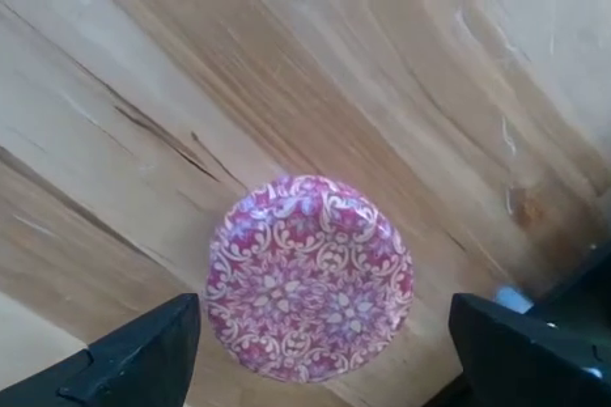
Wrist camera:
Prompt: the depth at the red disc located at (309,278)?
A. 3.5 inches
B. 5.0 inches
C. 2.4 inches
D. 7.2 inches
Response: B

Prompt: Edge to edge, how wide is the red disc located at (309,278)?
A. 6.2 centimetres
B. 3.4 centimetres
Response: A

